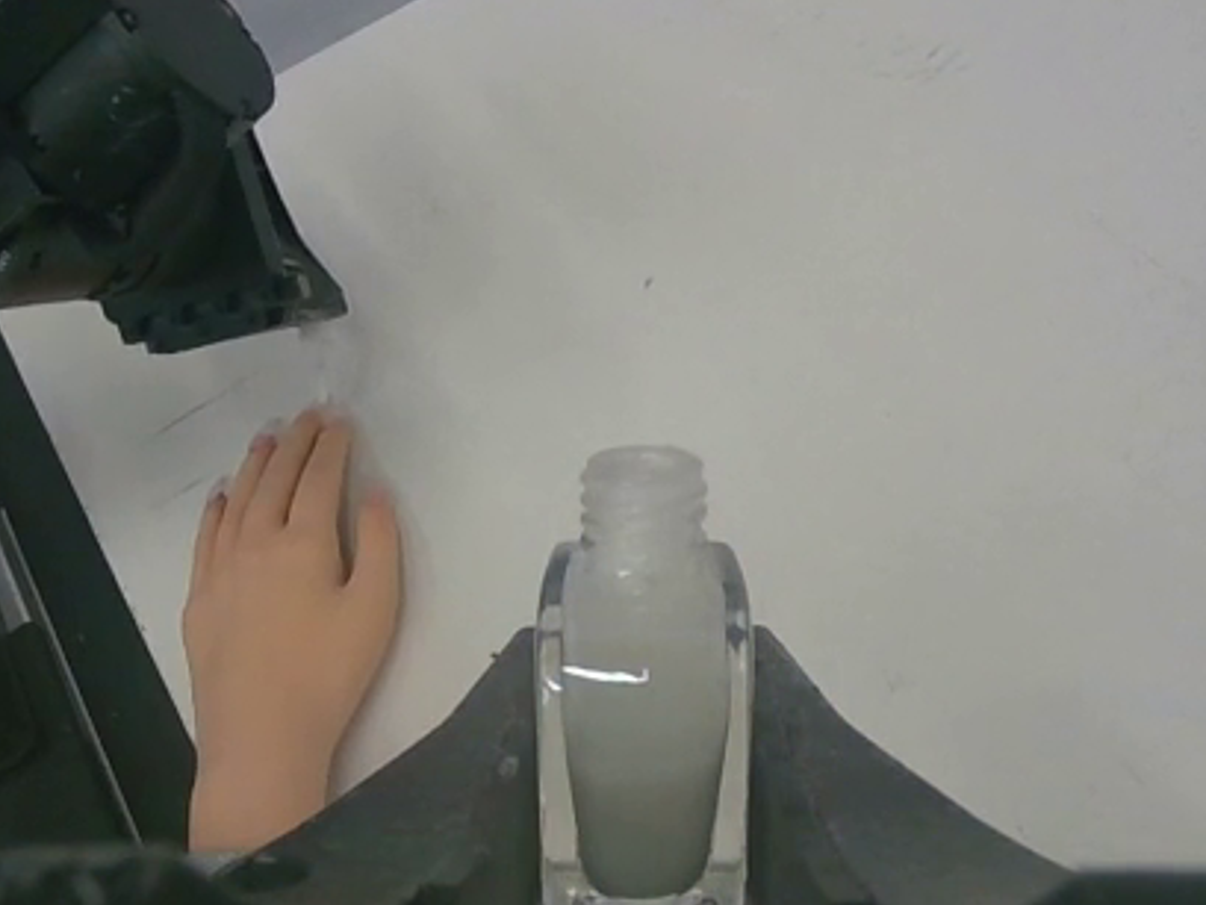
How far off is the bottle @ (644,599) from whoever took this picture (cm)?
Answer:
The bottle @ (644,599) sits about 11 centimetres away.
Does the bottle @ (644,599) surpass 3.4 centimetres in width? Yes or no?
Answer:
no
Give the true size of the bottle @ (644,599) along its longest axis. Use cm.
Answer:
Somewhere around 4 centimetres.
